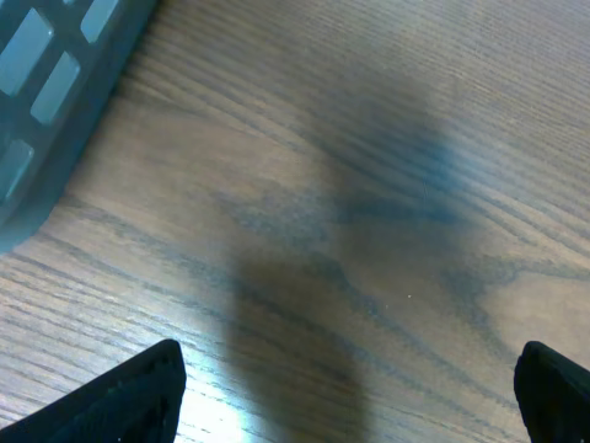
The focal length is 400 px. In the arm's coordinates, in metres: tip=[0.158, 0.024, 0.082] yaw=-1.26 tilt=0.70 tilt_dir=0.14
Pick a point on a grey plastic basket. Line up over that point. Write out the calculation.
Grey plastic basket: pixel (39, 49)
Where the gripper would land: (314, 341)
Offset right in the picture ≈ -0.100 m
Offset up in the picture ≈ 0.095 m
Picture right, in the arm's axes = (cos(yaw), sin(yaw)) = (cos(-1.26), sin(-1.26)) = (0.306, -0.952)
Picture up, in the arm's axes = (-sin(yaw), cos(yaw)) = (0.952, 0.306)
Move = offset right × picture right + offset up × picture up = -0.100 × (0.306, -0.952) + 0.095 × (0.952, 0.306) = (0.060, 0.124) m
New position = tip + move = (0.158, 0.024) + (0.060, 0.124) = (0.218, 0.148) m
Distance to move = √(0.060² + 0.124²) = 0.138 m
Lined up before moving (within 0.02 m)? 0.138 ≥ 0.02, so no
